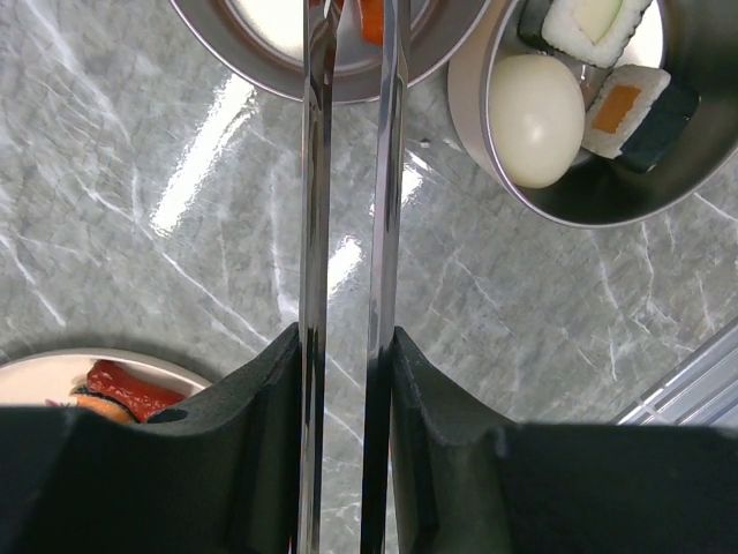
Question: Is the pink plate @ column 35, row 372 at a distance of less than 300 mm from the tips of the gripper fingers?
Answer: Yes

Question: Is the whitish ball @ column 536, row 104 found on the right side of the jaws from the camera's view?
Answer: Yes

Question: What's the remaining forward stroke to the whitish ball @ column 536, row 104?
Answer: 9.2 cm

